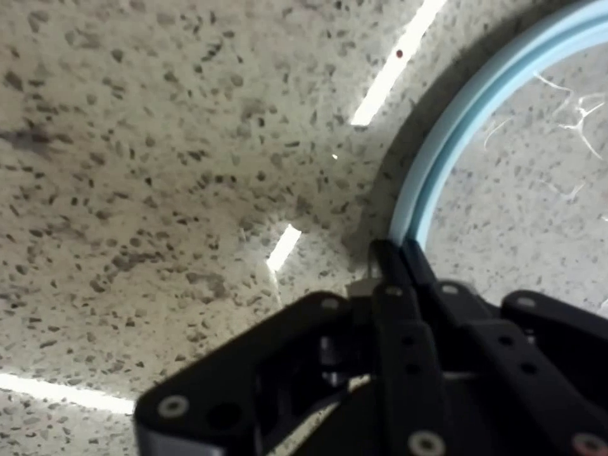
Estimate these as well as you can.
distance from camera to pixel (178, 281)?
approximately 16 centimetres

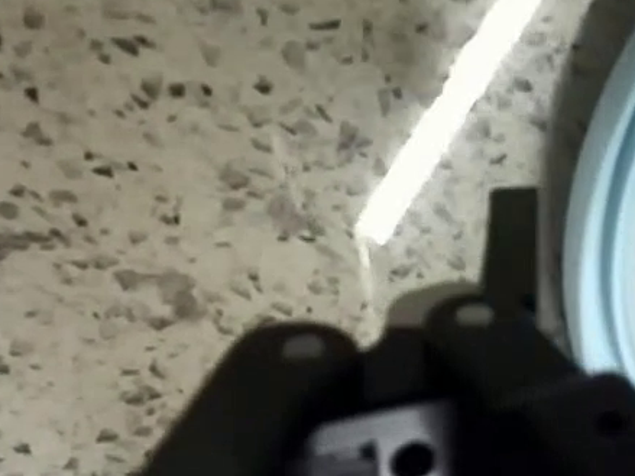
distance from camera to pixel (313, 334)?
approximately 12 centimetres

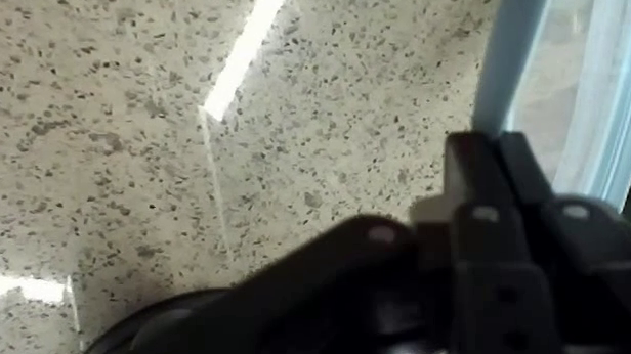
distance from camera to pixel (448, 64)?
approximately 38 centimetres

